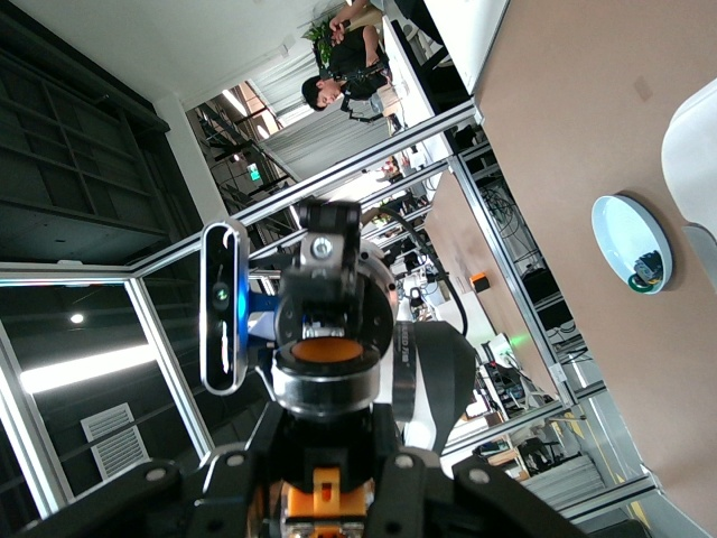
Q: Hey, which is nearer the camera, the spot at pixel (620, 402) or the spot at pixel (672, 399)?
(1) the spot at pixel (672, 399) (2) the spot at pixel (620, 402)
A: 1
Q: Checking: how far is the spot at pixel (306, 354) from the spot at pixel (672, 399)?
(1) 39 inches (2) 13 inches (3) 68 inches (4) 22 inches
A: 1
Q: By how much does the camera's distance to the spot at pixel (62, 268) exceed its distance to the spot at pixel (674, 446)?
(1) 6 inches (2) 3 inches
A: 1
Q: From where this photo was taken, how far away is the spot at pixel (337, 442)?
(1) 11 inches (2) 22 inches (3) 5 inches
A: 3
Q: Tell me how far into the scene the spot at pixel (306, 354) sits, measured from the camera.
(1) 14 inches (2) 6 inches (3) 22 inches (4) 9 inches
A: 2
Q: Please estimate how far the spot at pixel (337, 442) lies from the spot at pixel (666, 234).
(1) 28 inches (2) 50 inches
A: 1
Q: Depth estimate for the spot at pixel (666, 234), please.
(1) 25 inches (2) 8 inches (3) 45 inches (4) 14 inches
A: 1
